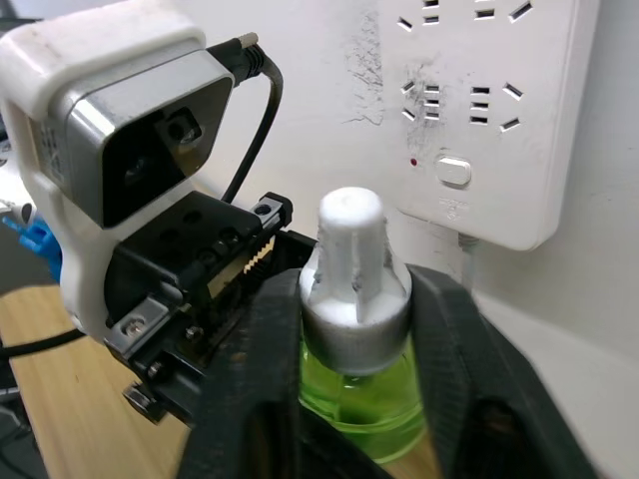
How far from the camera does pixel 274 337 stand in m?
0.069

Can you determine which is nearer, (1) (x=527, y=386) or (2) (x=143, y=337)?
(1) (x=527, y=386)

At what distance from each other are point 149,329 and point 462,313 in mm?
88

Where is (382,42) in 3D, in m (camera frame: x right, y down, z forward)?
(0.033, -0.101, 0.201)

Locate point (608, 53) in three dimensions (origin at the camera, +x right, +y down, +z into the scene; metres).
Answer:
(0.122, -0.078, 0.163)

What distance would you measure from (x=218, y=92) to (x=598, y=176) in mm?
184

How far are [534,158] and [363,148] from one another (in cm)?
15.5

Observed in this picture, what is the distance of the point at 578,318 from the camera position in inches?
9.28

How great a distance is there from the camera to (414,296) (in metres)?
0.089

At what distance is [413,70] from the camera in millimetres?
196

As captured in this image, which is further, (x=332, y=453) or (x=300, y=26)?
(x=300, y=26)

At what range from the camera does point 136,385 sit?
0.420 ft

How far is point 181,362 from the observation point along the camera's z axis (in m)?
0.113

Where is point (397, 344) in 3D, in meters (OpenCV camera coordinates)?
(0.018, 0.025, 0.091)

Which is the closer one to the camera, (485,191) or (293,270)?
(293,270)

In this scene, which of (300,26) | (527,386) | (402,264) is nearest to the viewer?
(527,386)

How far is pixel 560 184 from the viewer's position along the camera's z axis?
0.175 meters

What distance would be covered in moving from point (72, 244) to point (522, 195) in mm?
187

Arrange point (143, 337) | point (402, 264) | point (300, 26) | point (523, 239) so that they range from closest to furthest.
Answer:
point (402, 264) < point (143, 337) < point (523, 239) < point (300, 26)

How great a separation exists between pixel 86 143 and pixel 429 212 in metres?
0.188

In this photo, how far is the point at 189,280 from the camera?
118 millimetres

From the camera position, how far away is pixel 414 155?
21.9 centimetres

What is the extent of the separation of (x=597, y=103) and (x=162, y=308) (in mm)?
201
